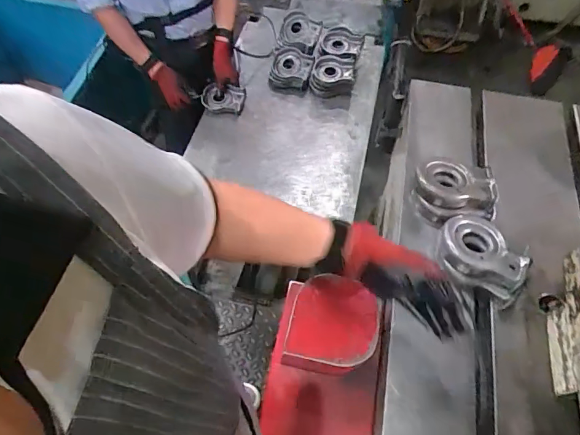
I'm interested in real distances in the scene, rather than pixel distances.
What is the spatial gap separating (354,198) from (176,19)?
0.72 metres

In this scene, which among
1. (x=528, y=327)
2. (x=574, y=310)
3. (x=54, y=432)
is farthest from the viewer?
(x=528, y=327)

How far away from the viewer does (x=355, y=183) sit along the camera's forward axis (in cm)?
120.6

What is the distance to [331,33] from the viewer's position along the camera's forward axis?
1.32 meters

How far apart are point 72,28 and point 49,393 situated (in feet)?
4.30

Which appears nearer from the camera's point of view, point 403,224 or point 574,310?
point 574,310

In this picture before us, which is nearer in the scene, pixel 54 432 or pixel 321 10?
pixel 54 432

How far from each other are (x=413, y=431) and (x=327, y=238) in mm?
278

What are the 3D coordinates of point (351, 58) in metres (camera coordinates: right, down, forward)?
(0.198, -0.510, 1.347)

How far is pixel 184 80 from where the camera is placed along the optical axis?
4.264 feet

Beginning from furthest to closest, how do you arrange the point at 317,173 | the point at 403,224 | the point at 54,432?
the point at 317,173
the point at 403,224
the point at 54,432

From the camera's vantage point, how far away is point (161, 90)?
4.331 ft

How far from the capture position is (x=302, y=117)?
50.17 inches

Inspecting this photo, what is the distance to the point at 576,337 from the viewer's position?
53.7 cm

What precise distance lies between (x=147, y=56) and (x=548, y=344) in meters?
1.23

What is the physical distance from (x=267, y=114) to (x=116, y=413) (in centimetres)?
109.8

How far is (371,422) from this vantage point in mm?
556

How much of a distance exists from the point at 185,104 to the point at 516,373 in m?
1.12

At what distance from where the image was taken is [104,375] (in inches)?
8.31

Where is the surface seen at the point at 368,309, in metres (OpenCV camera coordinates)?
(0.107, 0.125, 0.570)

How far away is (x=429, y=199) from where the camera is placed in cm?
66.9

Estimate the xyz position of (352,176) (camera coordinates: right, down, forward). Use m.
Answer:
(0.180, -0.118, 1.212)
